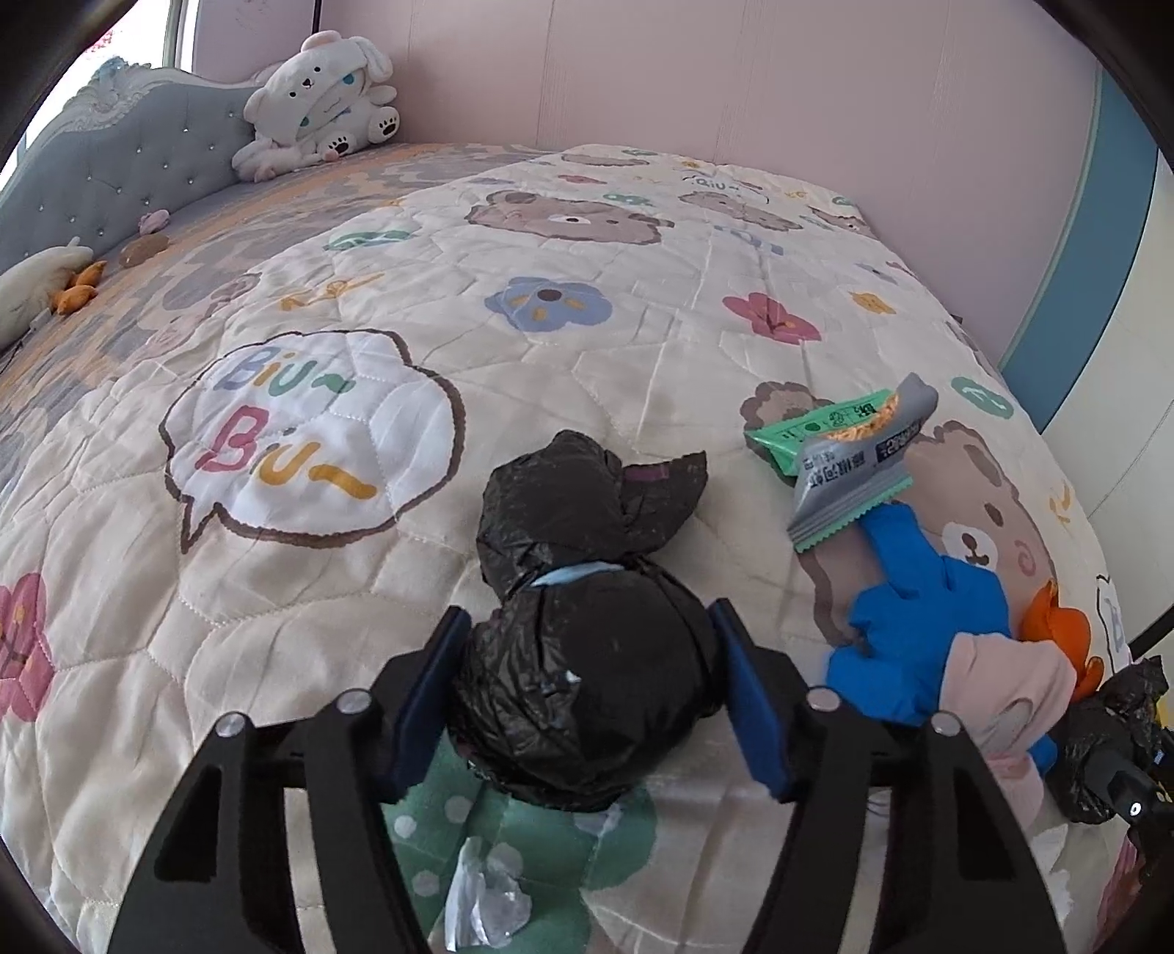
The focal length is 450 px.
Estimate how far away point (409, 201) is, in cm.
47.0
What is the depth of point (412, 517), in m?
0.154
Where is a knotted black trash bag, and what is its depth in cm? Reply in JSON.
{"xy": [593, 671], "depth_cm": 8.1}
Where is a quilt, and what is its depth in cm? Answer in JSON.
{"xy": [250, 518], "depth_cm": 13.9}
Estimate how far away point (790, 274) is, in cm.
41.5
